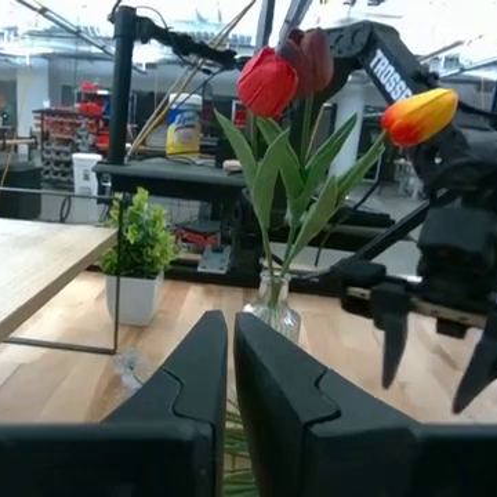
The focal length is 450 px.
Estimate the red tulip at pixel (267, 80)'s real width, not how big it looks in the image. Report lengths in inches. 1.6
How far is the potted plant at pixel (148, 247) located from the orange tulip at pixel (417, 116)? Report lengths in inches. 14.1
